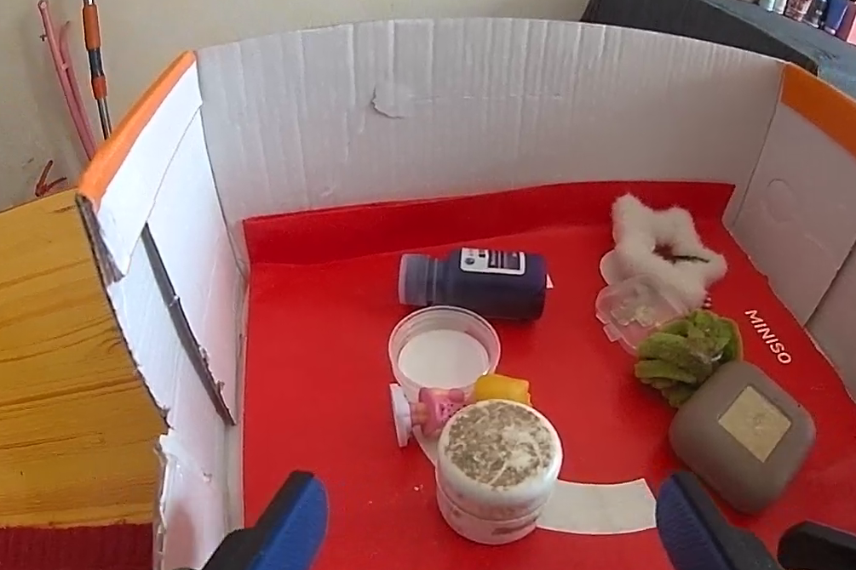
How wide does the hand have to open to take the white jar?
a: 3.3cm
b: 2.1cm
c: 1.4cm
Answer: a
Which lies at the greater depth: the white jar or the cardboard box at (852, 220)?
a: the white jar
b: the cardboard box
Answer: b
distance the white jar at (496, 451) and the cardboard box at (852, 220)
a: 6.8cm
b: 11.6cm
c: 19.7cm
d: 4.0cm
Answer: c
